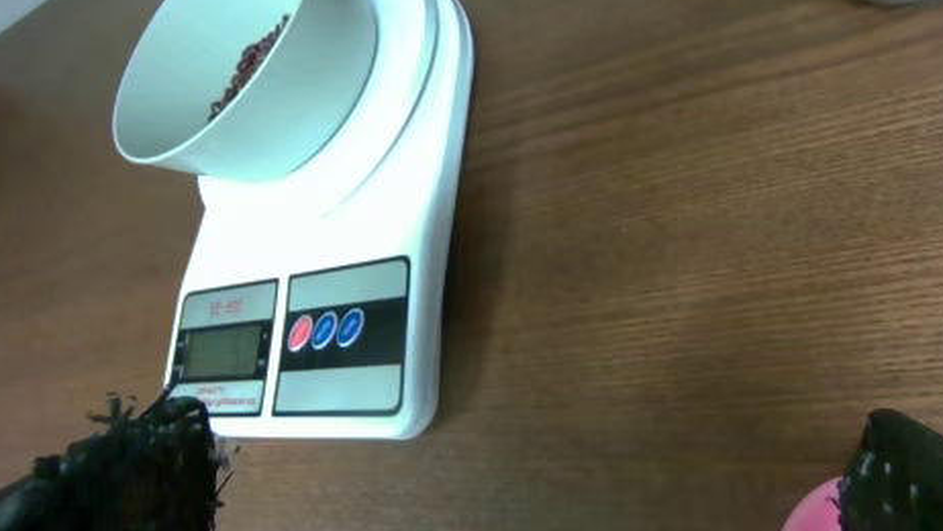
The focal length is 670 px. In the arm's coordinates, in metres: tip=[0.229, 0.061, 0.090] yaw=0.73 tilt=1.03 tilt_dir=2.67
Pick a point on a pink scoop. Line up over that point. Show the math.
Pink scoop: at (813, 519)
Spot straight below the gripper: (746, 493)
Offset right in the image ≈ 0.020 m
Offset up in the image ≈ -0.008 m
Image right, in the arm's axes = (cos(yaw), sin(yaw)) = (cos(0.73), sin(0.73)) = (0.745, 0.667)
Image up, in the arm's axes = (-sin(yaw), cos(yaw)) = (-0.667, 0.745)
Move = offset right · image right + offset up · image up = 0.020 · (0.745, 0.667) + (-0.008) · (-0.667, 0.745) = (0.020, 0.007) m
Target = tip + move = (0.229, 0.061) + (0.020, 0.007) = (0.249, 0.068) m
Distance to move = √(0.020² + 0.007²) = 0.021 m
Lined up already (within 0.02 m)? 0.021 ≥ 0.02, so no
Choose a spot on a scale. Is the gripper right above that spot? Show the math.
Scale: at (309, 309)
Spot straight below the gripper: (746, 493)
Offset right in the image ≈ -0.159 m
Offset up in the image ≈ 0.070 m
Image right, in the arm's axes = (cos(yaw), sin(yaw)) = (cos(0.73), sin(0.73)) = (0.745, 0.667)
Image up, in the arm's axes = (-sin(yaw), cos(yaw)) = (-0.667, 0.745)
Move = offset right · image right + offset up · image up = -0.159 · (0.745, 0.667) + 0.070 · (-0.667, 0.745) = (-0.165, -0.054) m
Target = tip + move = (0.229, 0.061) + (-0.165, -0.054) = (0.064, 0.007) m
Distance to move = √((-0.165)² + (-0.054)²) = 0.174 m
Lined up (within 0.02 m)? 0.174 ≥ 0.02, so no
